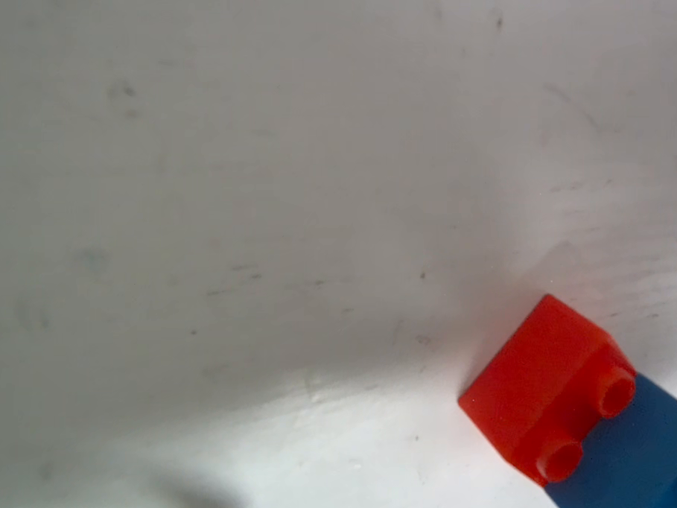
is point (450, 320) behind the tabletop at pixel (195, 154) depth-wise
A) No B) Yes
B
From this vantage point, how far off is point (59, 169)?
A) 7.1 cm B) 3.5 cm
A
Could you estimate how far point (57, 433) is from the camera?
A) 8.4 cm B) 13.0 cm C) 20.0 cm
A
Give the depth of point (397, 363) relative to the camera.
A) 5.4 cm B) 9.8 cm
B
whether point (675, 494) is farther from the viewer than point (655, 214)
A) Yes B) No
B
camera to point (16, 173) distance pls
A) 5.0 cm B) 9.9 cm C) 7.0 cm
C
